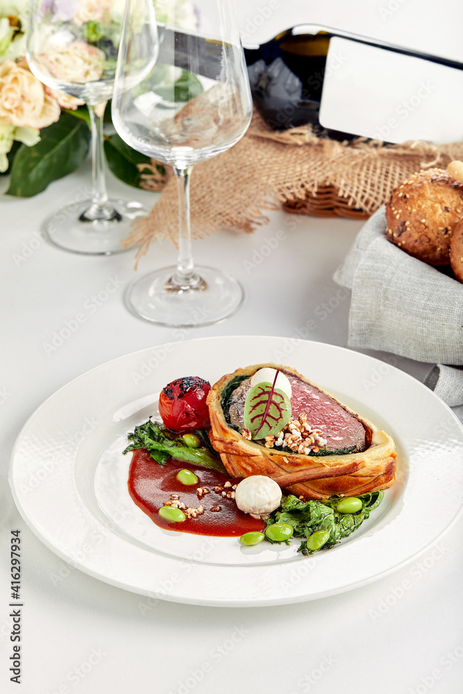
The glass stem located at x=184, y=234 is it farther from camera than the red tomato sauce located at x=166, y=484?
yes
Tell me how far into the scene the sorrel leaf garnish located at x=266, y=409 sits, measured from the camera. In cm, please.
Somewhere near 66.6 cm.
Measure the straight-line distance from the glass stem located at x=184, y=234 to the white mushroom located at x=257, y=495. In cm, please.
approx 30.1 cm
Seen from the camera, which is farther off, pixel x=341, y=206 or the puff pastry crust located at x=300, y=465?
Pixel x=341, y=206 is deeper.
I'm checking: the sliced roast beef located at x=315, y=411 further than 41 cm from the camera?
yes
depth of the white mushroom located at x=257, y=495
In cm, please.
63.2 cm, roughly.
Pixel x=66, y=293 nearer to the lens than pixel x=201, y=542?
no
